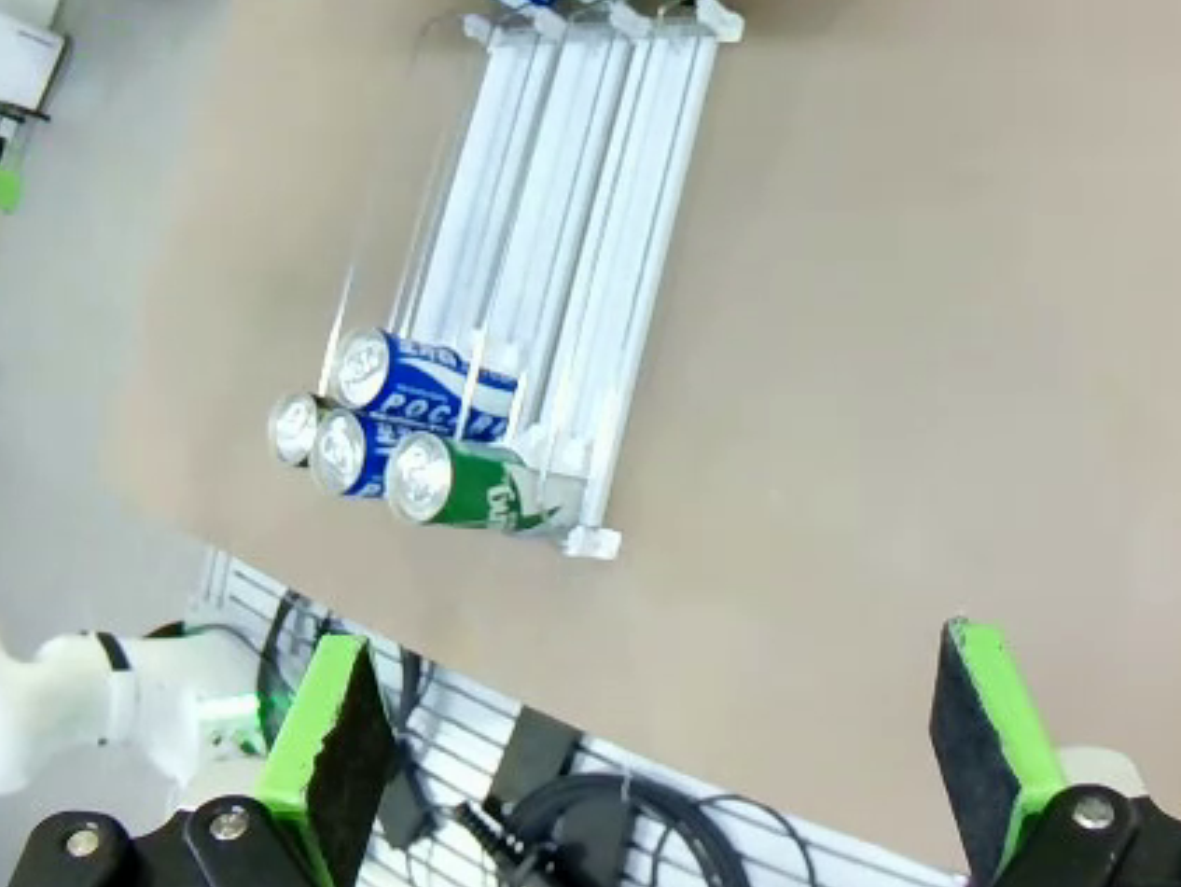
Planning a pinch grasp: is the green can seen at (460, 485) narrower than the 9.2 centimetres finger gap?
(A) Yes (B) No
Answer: A
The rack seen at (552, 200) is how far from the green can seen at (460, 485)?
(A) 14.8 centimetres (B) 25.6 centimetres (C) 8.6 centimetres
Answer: B
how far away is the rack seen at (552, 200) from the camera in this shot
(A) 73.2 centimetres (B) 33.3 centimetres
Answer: A
